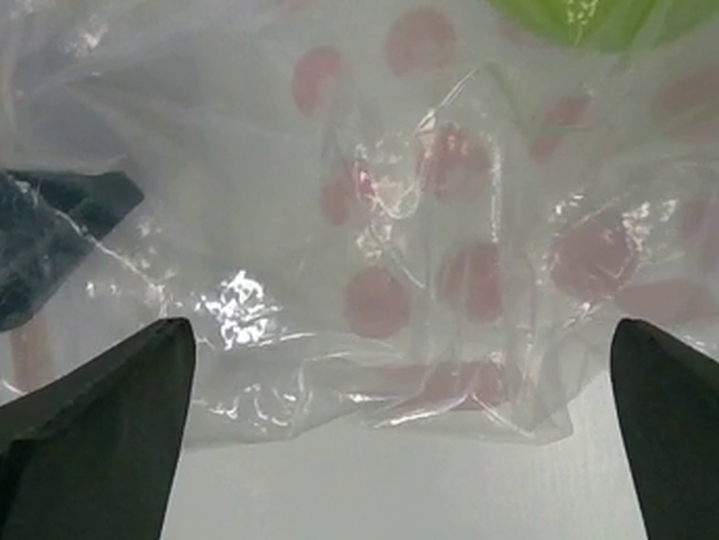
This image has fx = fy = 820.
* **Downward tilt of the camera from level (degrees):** 57
